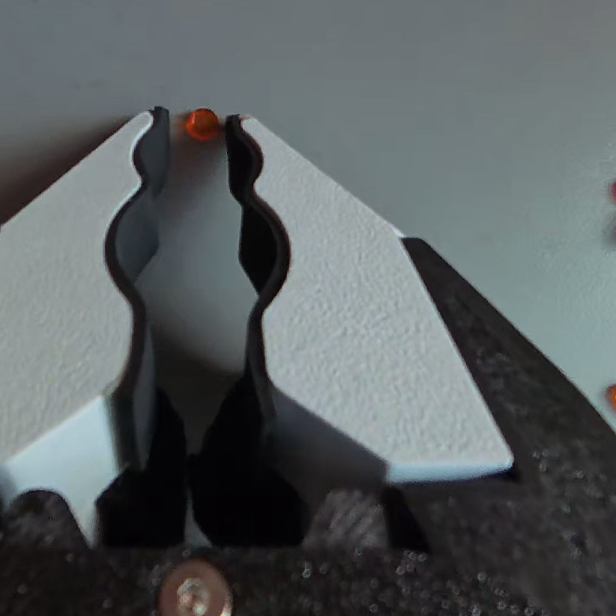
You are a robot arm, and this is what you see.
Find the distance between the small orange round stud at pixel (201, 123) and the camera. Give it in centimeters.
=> 14.4 centimeters
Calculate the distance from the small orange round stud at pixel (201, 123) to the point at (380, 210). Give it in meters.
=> 0.050 meters
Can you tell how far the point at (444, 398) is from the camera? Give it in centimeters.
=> 7.8 centimeters
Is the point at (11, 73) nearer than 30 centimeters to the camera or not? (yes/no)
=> yes
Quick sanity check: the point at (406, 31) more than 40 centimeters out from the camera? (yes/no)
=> no
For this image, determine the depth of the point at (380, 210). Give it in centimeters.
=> 15.4 centimeters
